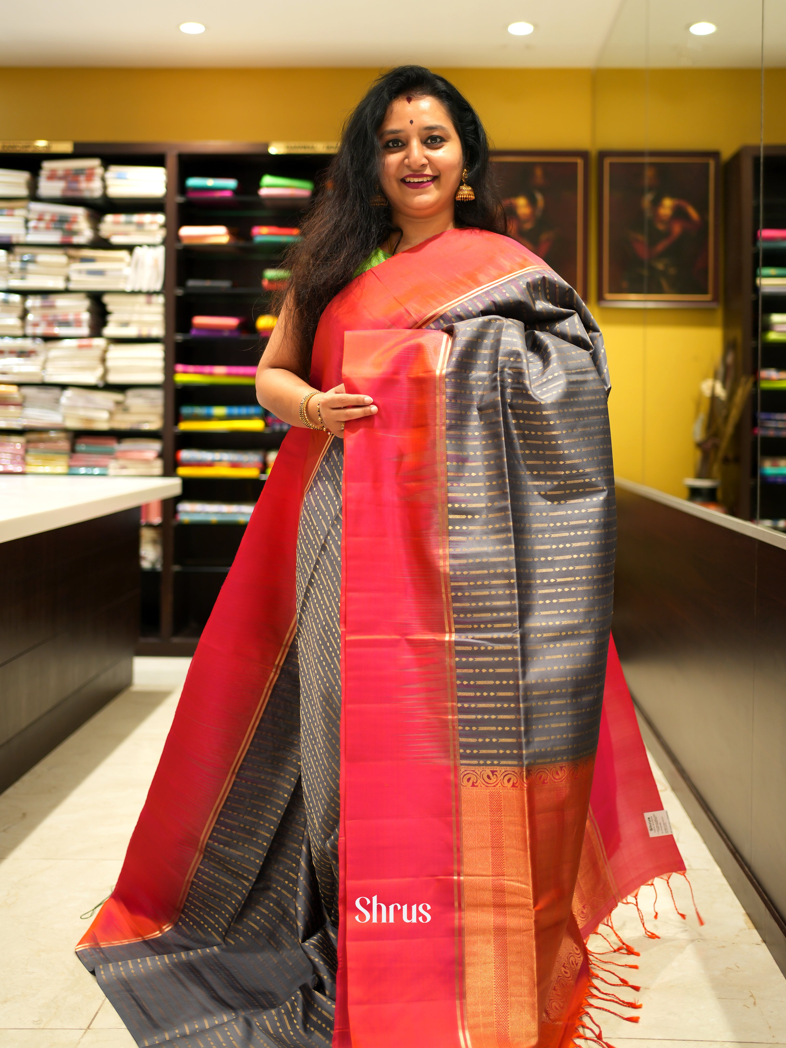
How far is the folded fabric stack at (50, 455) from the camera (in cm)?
430.5
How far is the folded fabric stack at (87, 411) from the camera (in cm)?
424.6
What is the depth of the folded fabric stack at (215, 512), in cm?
426.6
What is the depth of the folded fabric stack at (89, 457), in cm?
431.2
